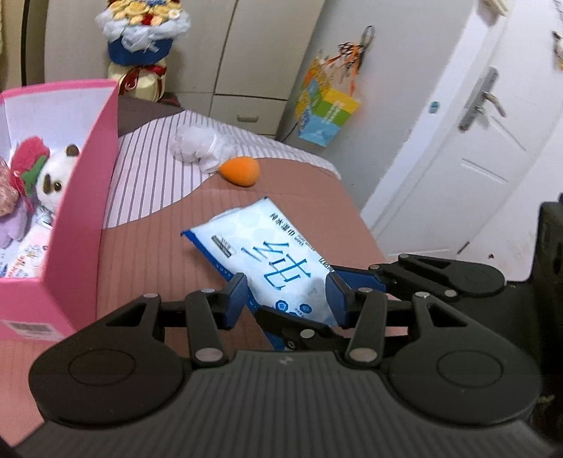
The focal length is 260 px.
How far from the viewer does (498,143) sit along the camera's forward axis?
68.0 cm

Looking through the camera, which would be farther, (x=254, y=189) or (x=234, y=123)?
(x=234, y=123)

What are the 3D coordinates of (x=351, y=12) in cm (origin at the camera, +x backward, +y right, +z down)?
(-71.6, 24.3, -74.1)

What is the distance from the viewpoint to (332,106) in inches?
27.38

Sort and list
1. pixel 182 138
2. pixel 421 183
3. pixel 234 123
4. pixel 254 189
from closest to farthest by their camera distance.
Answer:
pixel 182 138 → pixel 254 189 → pixel 421 183 → pixel 234 123

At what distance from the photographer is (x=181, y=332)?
0.637 ft

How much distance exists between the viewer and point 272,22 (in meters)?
0.793

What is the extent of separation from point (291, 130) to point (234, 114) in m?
0.271

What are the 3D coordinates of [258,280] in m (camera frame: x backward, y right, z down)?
(-0.165, -0.017, 0.040)

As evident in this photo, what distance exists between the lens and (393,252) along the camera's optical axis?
1.010m

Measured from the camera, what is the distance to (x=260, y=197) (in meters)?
0.347

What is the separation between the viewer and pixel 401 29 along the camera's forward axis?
54.0cm

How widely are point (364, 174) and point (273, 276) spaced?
2.076ft

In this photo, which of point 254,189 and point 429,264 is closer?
point 429,264

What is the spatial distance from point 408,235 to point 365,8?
0.855m

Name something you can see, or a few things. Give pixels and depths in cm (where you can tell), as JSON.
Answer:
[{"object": "white mesh bath puff", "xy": [197, 146]}, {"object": "brown striped bed cover", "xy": [151, 254], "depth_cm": 23.5}, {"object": "orange egg-shaped sponge", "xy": [241, 170], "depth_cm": 32.9}, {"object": "panda plush", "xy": [56, 176]}]

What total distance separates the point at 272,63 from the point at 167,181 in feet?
2.805

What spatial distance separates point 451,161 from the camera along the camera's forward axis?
68.5cm
